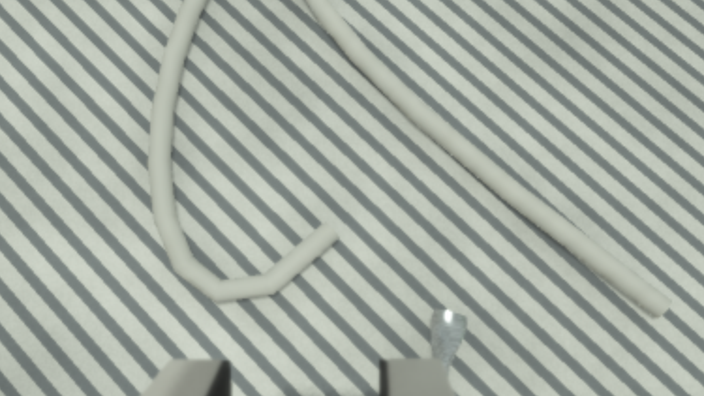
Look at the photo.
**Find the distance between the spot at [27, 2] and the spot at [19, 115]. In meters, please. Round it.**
0.04 m

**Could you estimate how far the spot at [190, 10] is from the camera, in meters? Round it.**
0.24 m

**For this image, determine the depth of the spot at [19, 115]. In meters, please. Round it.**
0.23 m

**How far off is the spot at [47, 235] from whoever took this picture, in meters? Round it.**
0.22 m

